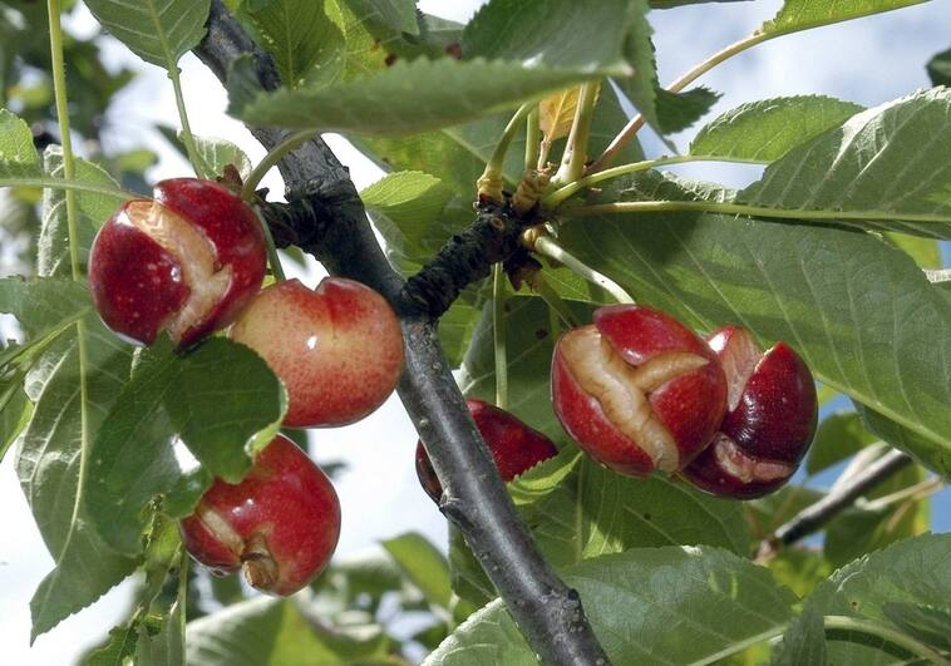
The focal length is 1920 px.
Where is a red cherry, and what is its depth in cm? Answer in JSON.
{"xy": [177, 262], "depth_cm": 25.5}
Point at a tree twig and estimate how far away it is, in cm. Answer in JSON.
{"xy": [833, 502], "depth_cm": 50.3}
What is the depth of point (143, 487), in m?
0.247
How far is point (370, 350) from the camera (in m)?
0.260
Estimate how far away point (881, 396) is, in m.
0.316
